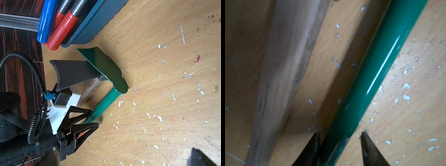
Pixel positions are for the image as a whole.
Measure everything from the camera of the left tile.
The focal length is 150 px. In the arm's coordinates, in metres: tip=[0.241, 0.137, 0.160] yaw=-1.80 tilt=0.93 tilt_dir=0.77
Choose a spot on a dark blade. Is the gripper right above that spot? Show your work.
Dark blade: at (74, 74)
Spot straight below the gripper: (209, 113)
Offset right in the picture ≈ -0.204 m
Offset up in the picture ≈ 0.044 m
Picture right, in the arm's axes = (cos(yaw), sin(yaw)) = (cos(-1.80), sin(-1.80)) = (-0.227, -0.974)
Picture up, in the arm's axes = (-sin(yaw), cos(yaw)) = (0.974, -0.227)
Move = offset right × picture right + offset up × picture up = -0.204 × (-0.227, -0.974) + 0.044 × (0.974, -0.227) = (0.089, 0.189) m
Target = tip + move = (0.241, 0.137) + (0.089, 0.189) = (0.330, 0.326) m
Length of the move = √(0.089² + 0.189²) = 0.209 m
Lined up (within 0.02 m)? 0.209 ≥ 0.02, so no
